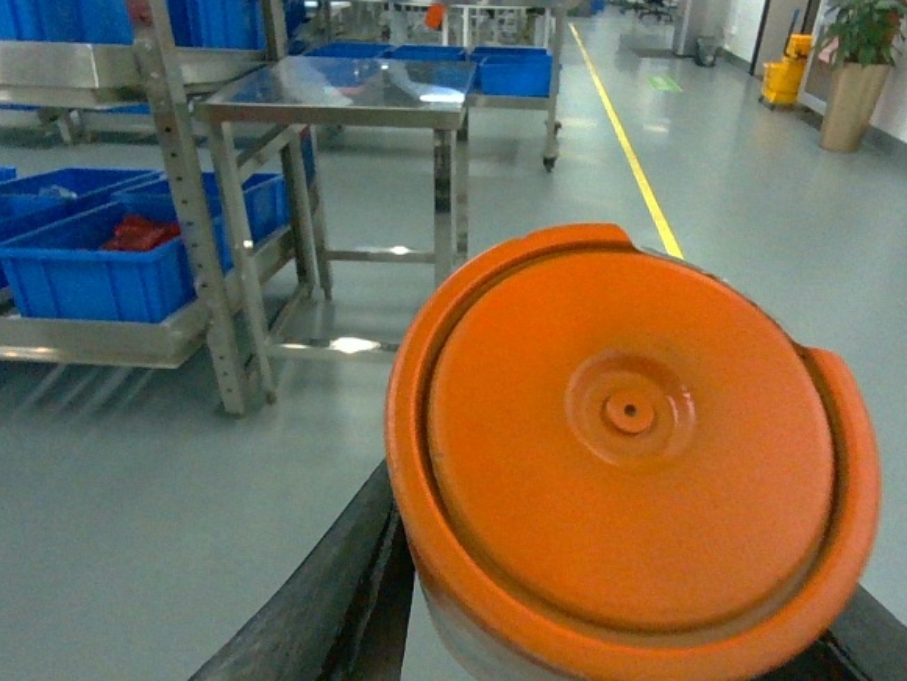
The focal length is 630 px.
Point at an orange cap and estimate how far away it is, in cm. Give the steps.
Position in the image: (620, 455)
Edges: (405, 341), (845, 601)
Size in the image = √((845 - 405)² + (601 - 341)²) = 511 px
Actual size ≈ 5.1 cm
Depth = focal length · actual size / size in the image = 630 · 5.1 / 511 = 6.3 cm
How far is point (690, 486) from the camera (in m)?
0.065
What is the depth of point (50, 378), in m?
1.739
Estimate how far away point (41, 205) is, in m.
1.665
